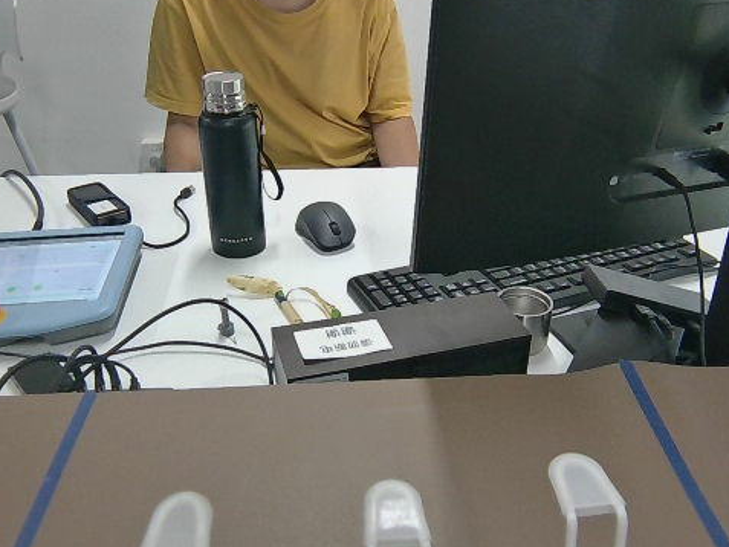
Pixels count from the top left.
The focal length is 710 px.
The point at 378,57 has a depth from the camera of 56.4 inches.
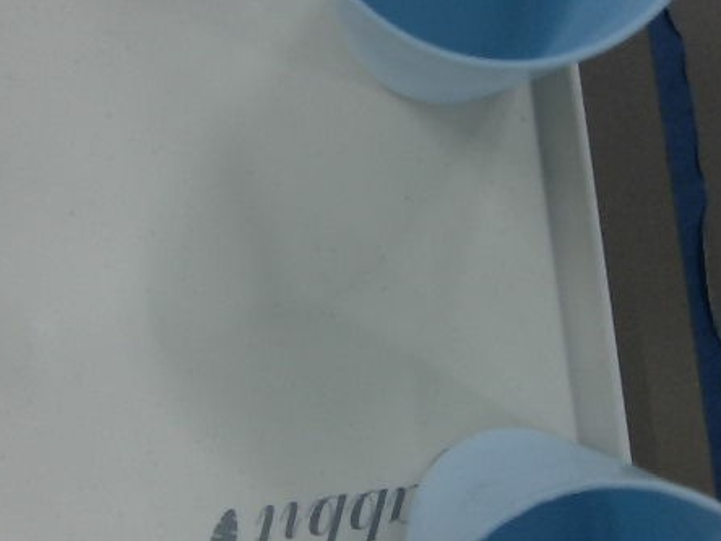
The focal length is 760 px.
The point at 28,155 has a depth from the camera of 8.2 inches.
